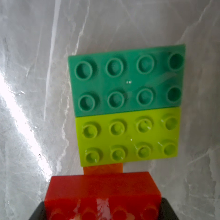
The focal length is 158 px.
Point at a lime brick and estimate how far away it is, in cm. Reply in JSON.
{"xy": [127, 136], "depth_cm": 9.6}
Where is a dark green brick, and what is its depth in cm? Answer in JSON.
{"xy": [126, 80], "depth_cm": 8.7}
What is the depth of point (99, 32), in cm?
11.5
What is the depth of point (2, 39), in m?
0.11
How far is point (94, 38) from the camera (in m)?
0.12
